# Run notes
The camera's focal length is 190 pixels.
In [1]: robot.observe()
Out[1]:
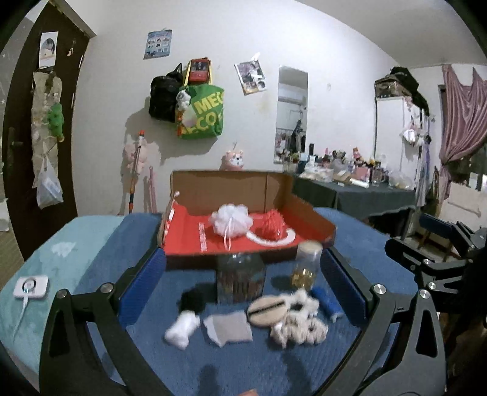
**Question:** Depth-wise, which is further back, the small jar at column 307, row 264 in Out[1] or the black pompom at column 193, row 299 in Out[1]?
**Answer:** small jar

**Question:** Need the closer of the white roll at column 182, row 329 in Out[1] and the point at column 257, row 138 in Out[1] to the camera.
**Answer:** white roll at column 182, row 329 in Out[1]

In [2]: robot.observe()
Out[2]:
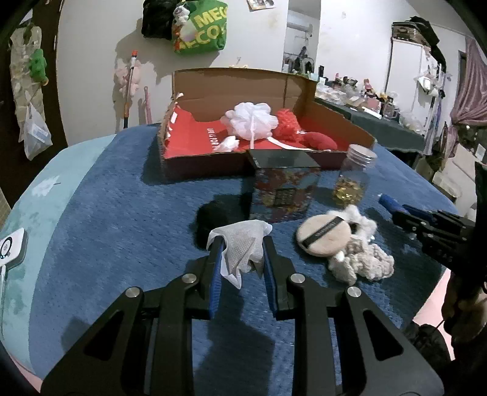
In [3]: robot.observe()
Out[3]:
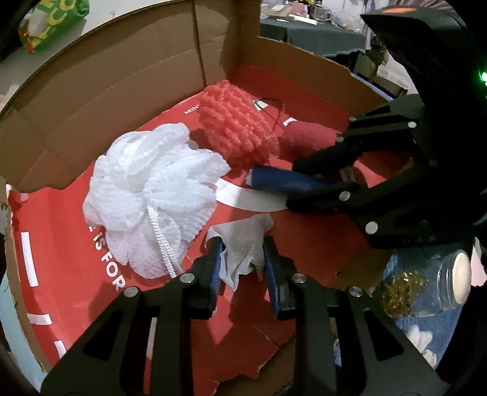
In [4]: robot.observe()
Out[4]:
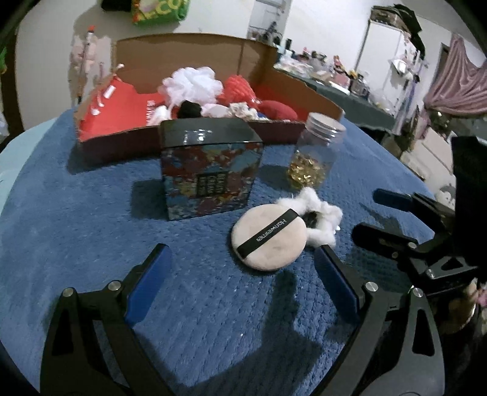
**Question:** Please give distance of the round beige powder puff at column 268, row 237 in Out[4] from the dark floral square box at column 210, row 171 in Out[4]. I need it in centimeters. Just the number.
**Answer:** 6.0

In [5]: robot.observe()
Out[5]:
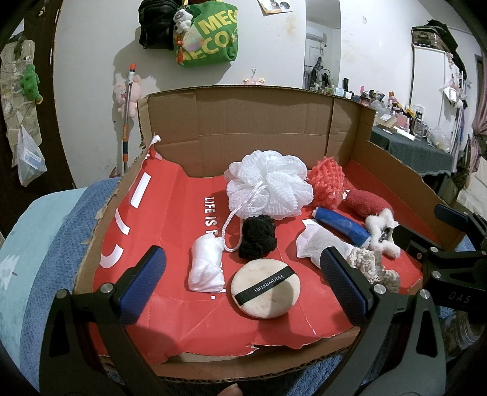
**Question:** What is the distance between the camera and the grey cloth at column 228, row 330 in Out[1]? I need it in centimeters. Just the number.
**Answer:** 18.9

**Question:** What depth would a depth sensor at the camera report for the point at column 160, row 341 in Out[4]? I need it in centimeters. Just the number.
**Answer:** 7.6

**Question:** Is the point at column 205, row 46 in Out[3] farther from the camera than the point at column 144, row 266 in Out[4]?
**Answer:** Yes.

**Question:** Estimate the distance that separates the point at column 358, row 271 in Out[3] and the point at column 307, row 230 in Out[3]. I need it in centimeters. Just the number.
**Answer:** 5.2

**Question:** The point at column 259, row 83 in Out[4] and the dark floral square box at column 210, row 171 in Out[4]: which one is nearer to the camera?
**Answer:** dark floral square box at column 210, row 171 in Out[4]

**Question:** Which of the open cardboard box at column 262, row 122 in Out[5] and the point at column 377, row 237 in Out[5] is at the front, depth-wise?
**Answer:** point at column 377, row 237 in Out[5]

